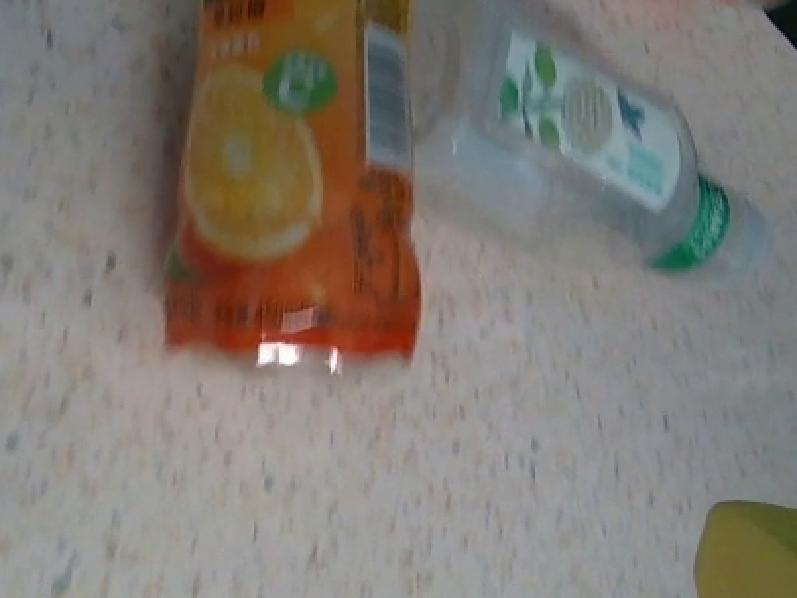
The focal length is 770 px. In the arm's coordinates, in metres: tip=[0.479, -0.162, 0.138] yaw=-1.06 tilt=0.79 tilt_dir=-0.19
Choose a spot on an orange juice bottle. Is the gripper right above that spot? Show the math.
Orange juice bottle: pixel (296, 179)
Going straight down, the gripper lands at: (56, 431)
Error right in the picture ≈ 0.036 m
Error up in the picture ≈ 0.059 m
Picture right, in the arm's axes = (cos(yaw), sin(yaw)) = (cos(-1.06), sin(-1.06)) = (0.489, -0.872)
Picture up, in the arm's axes = (-sin(yaw), cos(yaw)) = (0.872, 0.489)
Move = error right * picture right + error up * picture up = 0.036 * (0.489, -0.872) + 0.059 * (0.872, 0.489) = (0.069, -0.003) m
New position = tip + move = (0.479, -0.162) + (0.069, -0.003) = (0.548, -0.165) m
Distance to move = sqrt(0.069^2 + (-0.003)^2) = 0.069 m
Lined up (within 0.02 m)? 0.069 >= 0.02, so no
